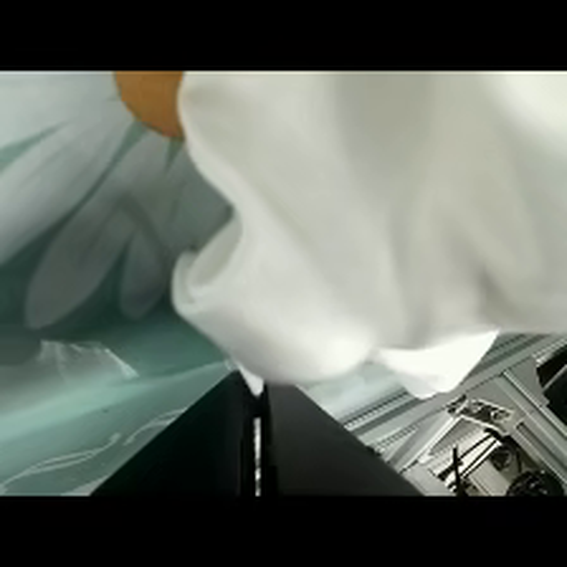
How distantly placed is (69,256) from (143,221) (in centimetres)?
1.4

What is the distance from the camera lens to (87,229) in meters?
0.10

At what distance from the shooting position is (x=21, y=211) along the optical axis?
9.5 centimetres

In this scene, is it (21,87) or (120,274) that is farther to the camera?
(120,274)

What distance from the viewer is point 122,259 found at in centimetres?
11.4

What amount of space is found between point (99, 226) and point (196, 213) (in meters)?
0.02

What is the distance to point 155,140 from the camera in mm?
100

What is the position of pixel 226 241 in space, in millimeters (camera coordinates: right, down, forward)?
(-8, -11, 124)

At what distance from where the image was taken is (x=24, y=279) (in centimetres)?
10.5

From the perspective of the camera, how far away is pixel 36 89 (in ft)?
0.27

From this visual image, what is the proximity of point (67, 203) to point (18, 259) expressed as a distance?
0.043 feet

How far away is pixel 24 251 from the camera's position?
10.1cm

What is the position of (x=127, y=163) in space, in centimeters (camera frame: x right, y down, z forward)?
(-2.2, -2.1, 10.0)

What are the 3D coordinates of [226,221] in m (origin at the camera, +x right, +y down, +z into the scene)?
(-0.008, -0.014, 0.122)

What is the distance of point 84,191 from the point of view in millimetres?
99

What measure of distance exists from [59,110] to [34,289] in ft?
0.12

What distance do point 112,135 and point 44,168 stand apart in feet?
0.04

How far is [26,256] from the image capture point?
0.10 meters
